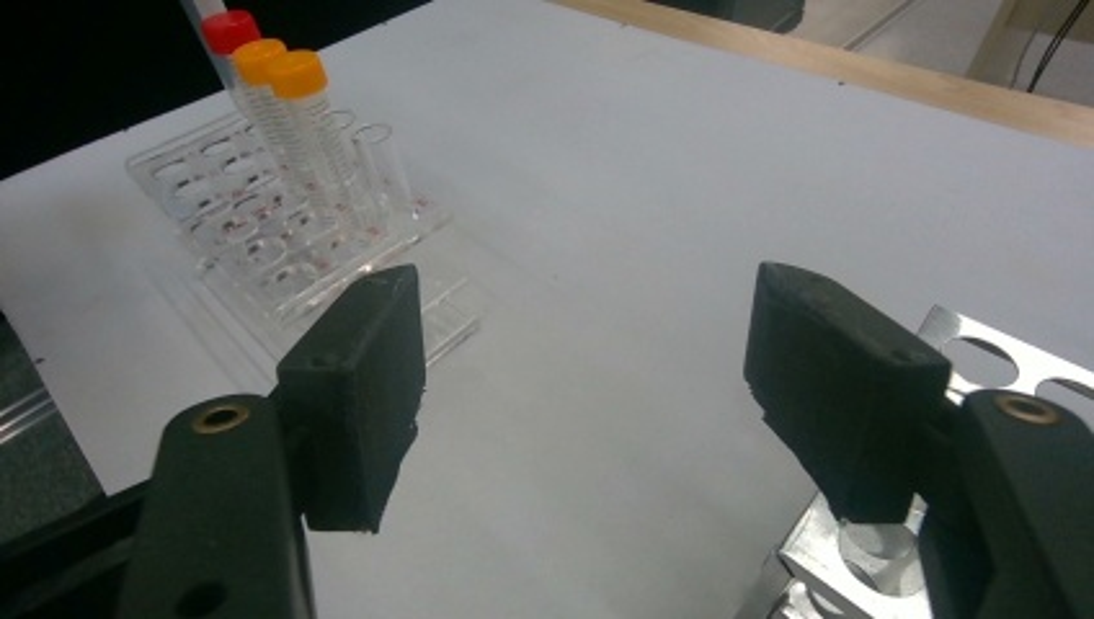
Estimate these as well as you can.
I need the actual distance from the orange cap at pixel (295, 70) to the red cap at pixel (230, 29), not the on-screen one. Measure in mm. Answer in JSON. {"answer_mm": 51}
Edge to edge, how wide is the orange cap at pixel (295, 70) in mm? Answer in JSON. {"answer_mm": 19}
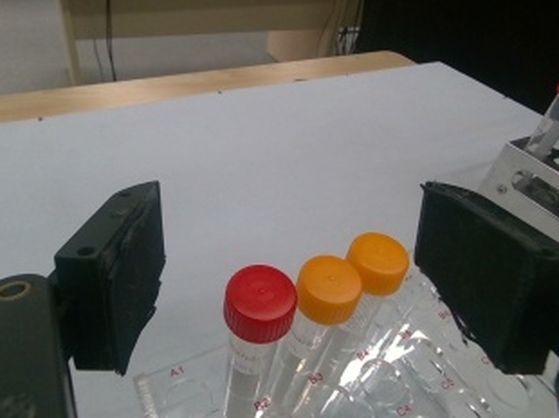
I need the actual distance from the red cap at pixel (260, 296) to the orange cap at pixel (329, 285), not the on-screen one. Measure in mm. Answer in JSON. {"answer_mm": 25}
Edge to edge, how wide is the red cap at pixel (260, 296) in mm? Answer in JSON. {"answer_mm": 20}
